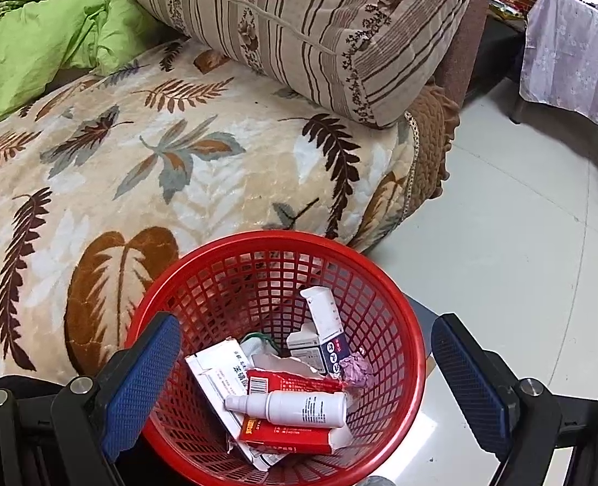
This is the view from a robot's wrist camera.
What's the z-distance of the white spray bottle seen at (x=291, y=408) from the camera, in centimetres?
23.8 cm
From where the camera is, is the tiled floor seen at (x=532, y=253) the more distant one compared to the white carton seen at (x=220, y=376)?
yes
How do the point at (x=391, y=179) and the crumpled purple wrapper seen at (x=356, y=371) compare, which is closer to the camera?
the crumpled purple wrapper seen at (x=356, y=371)
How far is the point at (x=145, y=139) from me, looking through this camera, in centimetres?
39.4 cm
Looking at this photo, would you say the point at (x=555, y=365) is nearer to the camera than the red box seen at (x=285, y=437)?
no
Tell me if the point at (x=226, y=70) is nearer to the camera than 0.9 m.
yes
